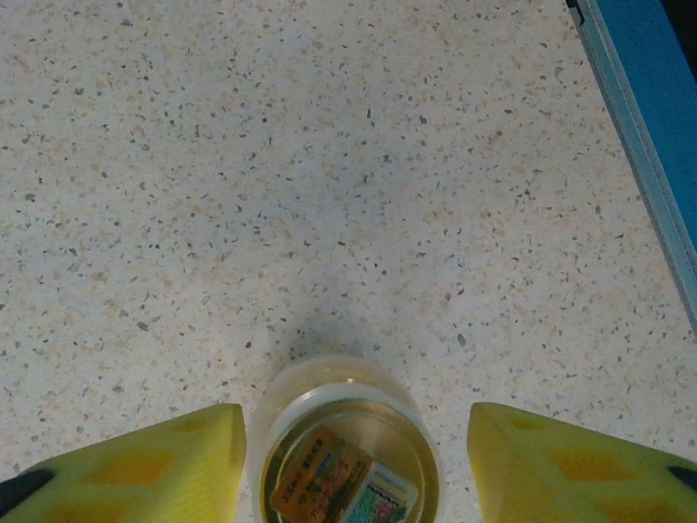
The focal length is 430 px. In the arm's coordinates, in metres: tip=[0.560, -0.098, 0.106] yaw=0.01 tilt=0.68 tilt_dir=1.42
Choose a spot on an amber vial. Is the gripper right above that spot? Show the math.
Amber vial: at (339, 474)
Where the gripper would land: (356, 424)
Offset right in the picture ≈ -0.004 m
Offset up in the picture ≈ -0.009 m
Picture right, in the arm's axes = (cos(yaw), sin(yaw)) = (cos(0.01), sin(0.01)) = (1.000, 0.010)
Picture up, in the arm's axes = (-sin(yaw), cos(yaw)) = (-0.010, 1.000)
Move = offset right × picture right + offset up × picture up = -0.004 × (1.000, 0.010) + (-0.009) × (-0.010, 1.000) = (-0.004, -0.009) m
New position = tip + move = (0.560, -0.098) + (-0.004, -0.009) = (0.556, -0.107) m
Length of the move = √((-0.004)² + (-0.009)²) = 0.010 m
Lined up (within 0.02 m)? 0.010 < 0.02, so yes
